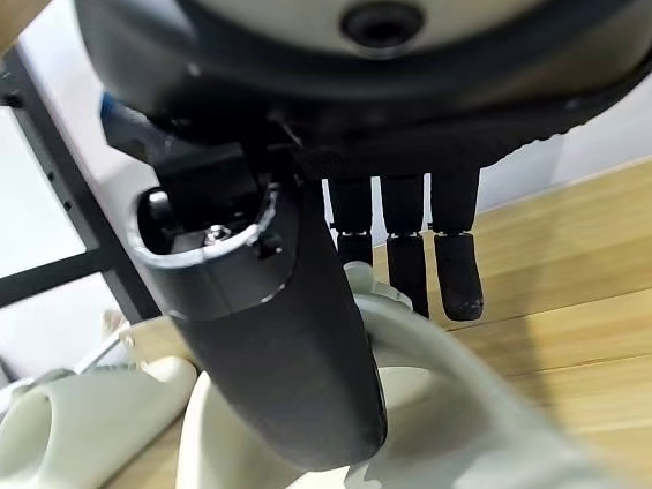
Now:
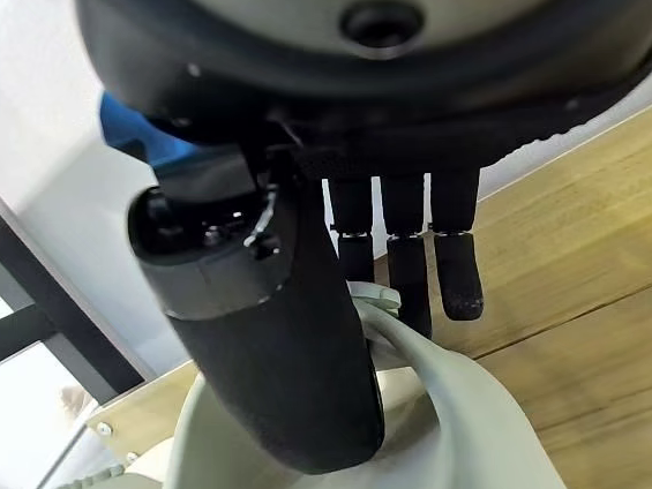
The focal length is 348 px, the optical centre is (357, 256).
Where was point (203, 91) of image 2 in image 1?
on the gripper
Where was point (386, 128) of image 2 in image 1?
on the gripper
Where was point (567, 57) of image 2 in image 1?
on the gripper
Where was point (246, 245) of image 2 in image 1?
on the gripper
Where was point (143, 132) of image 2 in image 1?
on the gripper
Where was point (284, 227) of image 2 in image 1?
on the gripper
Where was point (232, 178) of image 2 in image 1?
on the gripper
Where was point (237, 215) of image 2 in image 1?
on the gripper
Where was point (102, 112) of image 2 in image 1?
on the gripper
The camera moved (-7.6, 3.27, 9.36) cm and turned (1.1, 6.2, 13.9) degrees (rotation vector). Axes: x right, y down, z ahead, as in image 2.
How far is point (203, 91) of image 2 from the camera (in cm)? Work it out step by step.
In image 1: it moves with the camera, so can't triangulate
Estimated depth: about 5.2 cm
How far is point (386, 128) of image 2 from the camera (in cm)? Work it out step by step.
In image 1: it moves with the camera, so can't triangulate
Estimated depth: about 5.7 cm
